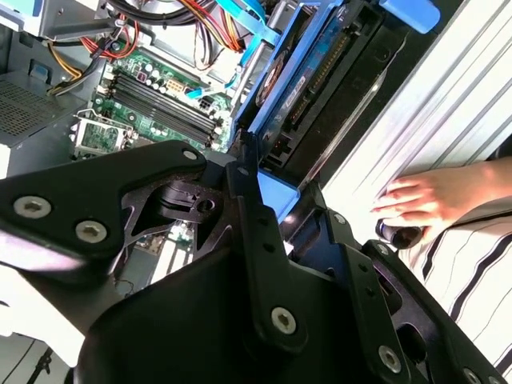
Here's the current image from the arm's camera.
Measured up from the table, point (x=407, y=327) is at 35 cm.
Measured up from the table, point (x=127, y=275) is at 12 cm.
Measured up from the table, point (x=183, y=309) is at 37 cm.
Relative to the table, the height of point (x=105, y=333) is 38 cm.
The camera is 42 cm above the table.
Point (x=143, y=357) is 38 cm above the table.
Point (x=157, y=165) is 33 cm above the table.
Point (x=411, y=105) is 0 cm above the table.
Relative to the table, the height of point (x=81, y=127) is 3 cm.
